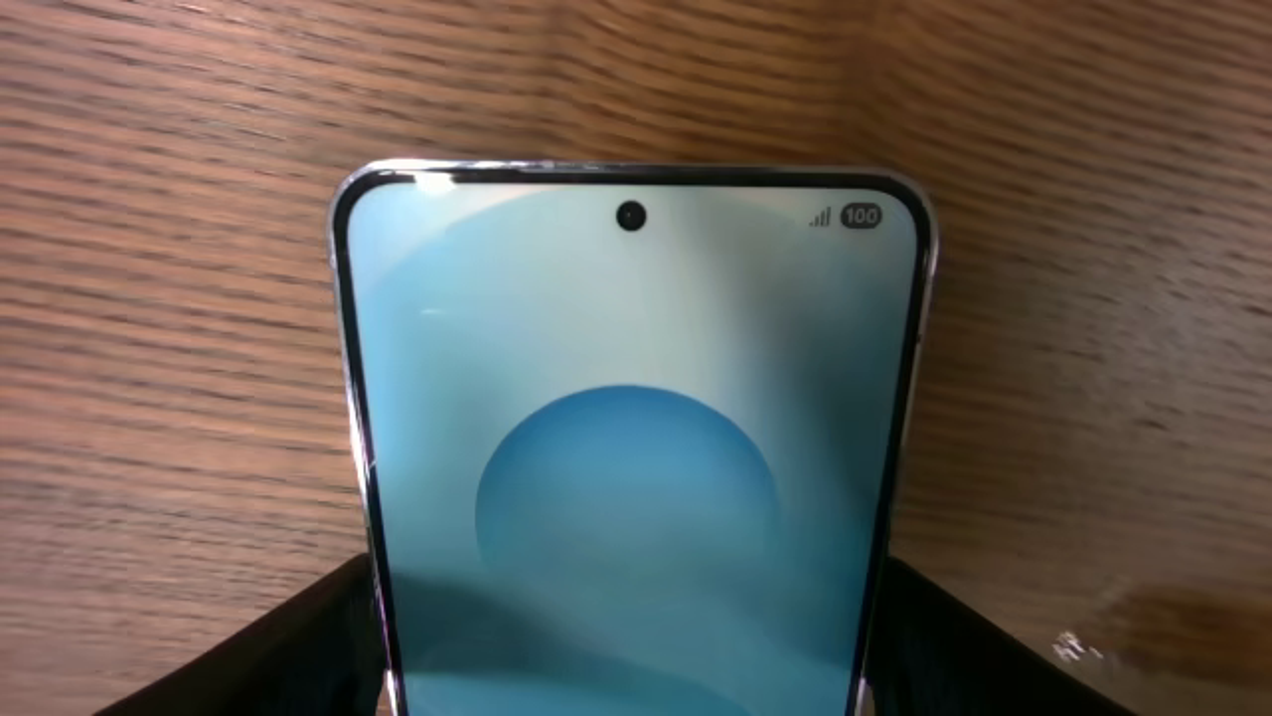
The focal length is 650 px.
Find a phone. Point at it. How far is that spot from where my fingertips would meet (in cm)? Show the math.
Where the fingertips would meet: pixel (631, 588), depth ≈ 9.5 cm
Phone: pixel (633, 329), depth ≈ 7.5 cm
Forward = object depth - fingertip depth = 7.5 - 9.5 = -2.0 cm
Right of the fingertips ≈ 0.0 cm
Down from the fingertips ≈ -3.7 cm
Distance = √(forward² + right² + down²) = √((-2.0)² + 0.0² + (-3.7)²) = 4.2 cm
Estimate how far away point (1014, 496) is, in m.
0.100
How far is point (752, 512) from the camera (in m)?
0.081
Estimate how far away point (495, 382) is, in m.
0.076
